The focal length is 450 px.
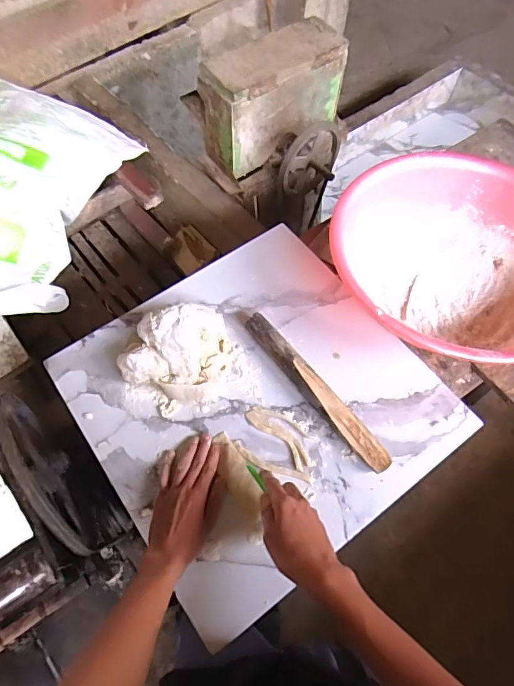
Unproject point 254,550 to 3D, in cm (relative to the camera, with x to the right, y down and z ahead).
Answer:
(-0.3, 27.5, 60.1)

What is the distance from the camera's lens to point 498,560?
1.38 meters

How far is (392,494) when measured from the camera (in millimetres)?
638

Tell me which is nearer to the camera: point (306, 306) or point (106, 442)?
point (106, 442)

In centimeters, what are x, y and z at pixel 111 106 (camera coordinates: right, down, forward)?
(-43.6, -70.6, 135.8)

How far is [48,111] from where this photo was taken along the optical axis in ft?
3.45

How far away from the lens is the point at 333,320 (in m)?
0.77

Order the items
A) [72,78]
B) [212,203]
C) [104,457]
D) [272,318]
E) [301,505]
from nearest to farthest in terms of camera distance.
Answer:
1. [301,505]
2. [104,457]
3. [272,318]
4. [212,203]
5. [72,78]

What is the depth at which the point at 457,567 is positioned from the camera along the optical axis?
4.429 feet

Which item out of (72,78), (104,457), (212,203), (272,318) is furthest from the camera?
(72,78)

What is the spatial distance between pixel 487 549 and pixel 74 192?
153.1cm

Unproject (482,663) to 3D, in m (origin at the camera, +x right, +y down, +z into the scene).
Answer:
(0.612, 0.869, 1.229)

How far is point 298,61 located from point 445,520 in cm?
133.1

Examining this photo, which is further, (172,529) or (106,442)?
(106,442)

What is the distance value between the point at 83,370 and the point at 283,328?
32.7 cm

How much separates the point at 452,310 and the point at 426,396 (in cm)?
17.7

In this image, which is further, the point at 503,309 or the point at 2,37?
the point at 2,37

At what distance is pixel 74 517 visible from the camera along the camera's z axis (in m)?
0.64

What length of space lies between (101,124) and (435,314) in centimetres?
97.9

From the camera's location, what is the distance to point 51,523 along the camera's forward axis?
53.2cm

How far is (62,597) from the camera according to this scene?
57.2 centimetres

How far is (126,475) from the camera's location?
64.8 cm

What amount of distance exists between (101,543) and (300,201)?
102.2 centimetres
